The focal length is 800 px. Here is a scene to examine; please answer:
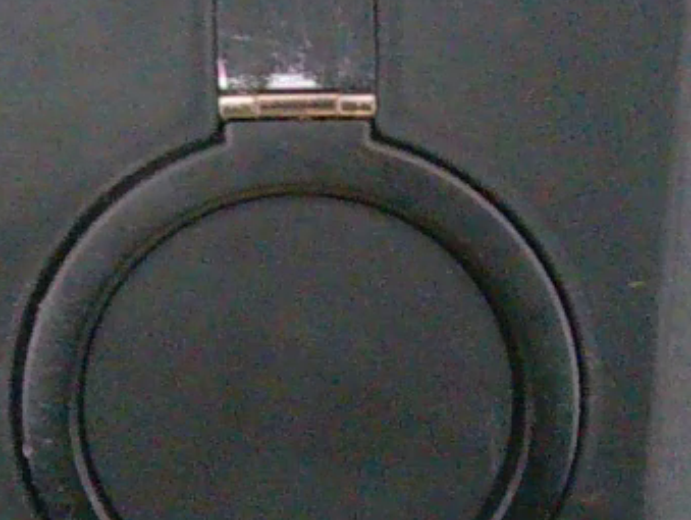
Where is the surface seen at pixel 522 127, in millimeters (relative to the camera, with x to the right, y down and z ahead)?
(17, -13, 80)

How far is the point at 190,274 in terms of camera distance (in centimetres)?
7.9

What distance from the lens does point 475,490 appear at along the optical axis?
3.30 inches

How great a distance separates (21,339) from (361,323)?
0.112 ft

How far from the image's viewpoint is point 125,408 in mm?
80

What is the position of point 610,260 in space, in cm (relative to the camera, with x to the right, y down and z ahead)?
(2.7, 0.0, 8.3)

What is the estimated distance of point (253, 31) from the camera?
7.6 centimetres

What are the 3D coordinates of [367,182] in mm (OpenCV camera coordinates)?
(2, -7, 78)

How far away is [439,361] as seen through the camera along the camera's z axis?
8.2 centimetres

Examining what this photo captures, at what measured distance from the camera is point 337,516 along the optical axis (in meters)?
0.083

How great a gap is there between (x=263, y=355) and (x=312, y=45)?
0.030 meters

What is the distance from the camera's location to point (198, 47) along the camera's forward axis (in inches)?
2.99

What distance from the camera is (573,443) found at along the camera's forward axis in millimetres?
84

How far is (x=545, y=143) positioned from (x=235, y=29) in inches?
1.25

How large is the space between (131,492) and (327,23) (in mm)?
51

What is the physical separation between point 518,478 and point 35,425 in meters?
0.050

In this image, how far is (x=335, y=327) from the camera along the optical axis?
0.265 ft

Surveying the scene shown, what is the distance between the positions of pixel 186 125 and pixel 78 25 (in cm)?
1.4
